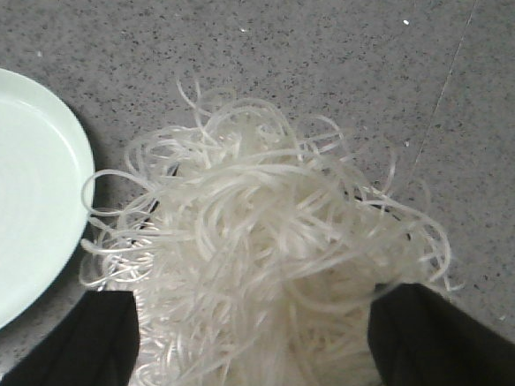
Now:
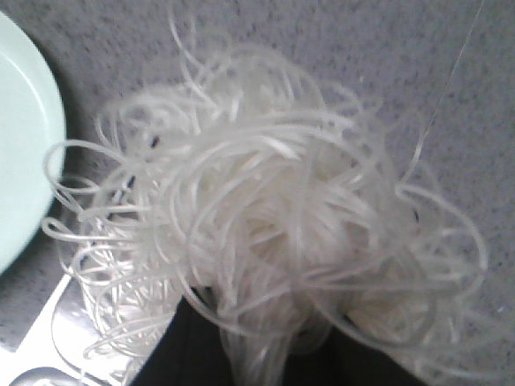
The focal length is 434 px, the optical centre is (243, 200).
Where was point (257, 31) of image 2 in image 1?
[258, 85]
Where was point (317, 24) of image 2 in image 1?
[310, 75]
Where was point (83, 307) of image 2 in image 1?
hidden
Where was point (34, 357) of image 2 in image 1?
hidden
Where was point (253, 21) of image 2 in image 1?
[254, 77]
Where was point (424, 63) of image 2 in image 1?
[409, 100]
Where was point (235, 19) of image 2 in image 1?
[238, 77]
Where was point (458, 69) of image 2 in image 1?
[441, 103]
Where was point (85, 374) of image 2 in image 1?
out of view
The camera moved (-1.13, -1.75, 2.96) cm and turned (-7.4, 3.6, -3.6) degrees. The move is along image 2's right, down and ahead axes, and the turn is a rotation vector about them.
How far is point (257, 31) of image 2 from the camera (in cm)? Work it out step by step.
In image 1: (258, 85)
Lens distortion: small
Corrected for the turn = (258, 85) rotated by (7.4, -3.6, 3.6) degrees = (240, 23)
Disparity in x = 240 - 257 = -17 px
Pixels from centre = 240 - 243 = -3 px
Depth = (focal length · move right - pixels from centre · move ahead) / disparity = (434 · (-1.13) - (-3) · 2.96) / (-17) = (-490.42 - (-8.88)) / (-17) = -481.54 / (-17) = 28.3 cm
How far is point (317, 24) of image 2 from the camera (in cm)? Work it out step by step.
In image 1: (310, 75)
Lens distortion: small
Corrected for the turn = (310, 75) rotated by (7.4, -3.6, 3.6) degrees = (295, 17)
Disparity in x = 295 - 317 = -22 px
Pixels from centre = 295 - 243 = 52 px
Depth = (focal length · move right - pixels from centre · move ahead) / disparity = (434 · (-1.13) - 52 · 2.96) / (-22) = (-490.42 - 153.92) / (-22) = -644.34 / (-22) = 29.3 cm
